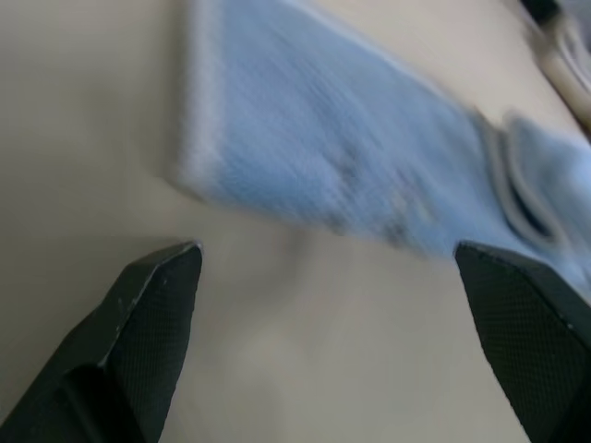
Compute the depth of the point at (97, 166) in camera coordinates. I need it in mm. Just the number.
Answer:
92
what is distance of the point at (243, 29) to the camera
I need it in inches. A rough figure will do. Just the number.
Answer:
5
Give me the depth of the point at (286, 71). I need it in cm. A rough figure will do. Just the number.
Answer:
14
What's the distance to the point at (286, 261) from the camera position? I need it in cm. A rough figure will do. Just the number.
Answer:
12
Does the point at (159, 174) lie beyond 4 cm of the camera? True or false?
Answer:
true
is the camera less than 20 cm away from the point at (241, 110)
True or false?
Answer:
true
